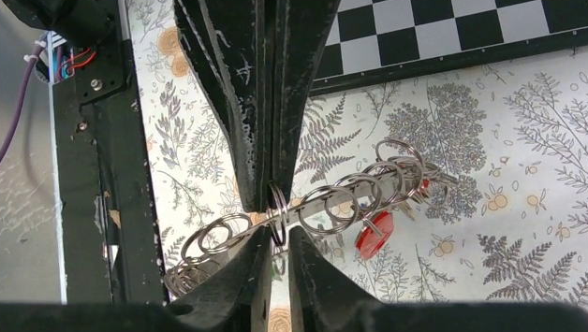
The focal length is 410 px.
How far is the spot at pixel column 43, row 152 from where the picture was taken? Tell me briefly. Depth: 50.0 cm.
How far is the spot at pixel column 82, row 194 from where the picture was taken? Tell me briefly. Depth: 46.3 cm.
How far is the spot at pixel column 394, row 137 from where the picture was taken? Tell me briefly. Depth: 38.7 cm.
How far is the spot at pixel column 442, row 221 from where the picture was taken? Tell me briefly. Depth: 35.4 cm.
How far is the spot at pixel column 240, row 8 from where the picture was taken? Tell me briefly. Depth: 10.9 cm.
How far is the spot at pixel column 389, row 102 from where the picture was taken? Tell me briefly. Depth: 39.9 cm.
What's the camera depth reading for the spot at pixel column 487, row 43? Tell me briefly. About 36.8 cm from the camera.
